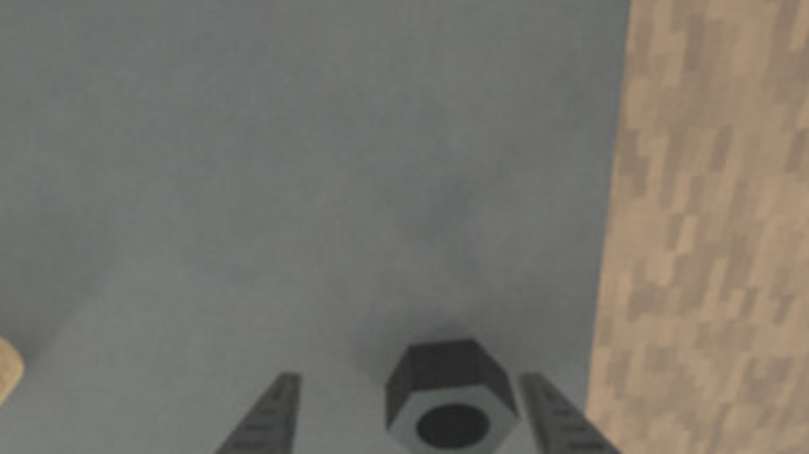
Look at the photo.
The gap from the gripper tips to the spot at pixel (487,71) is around 9 cm.
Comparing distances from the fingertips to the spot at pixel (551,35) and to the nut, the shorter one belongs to the nut.
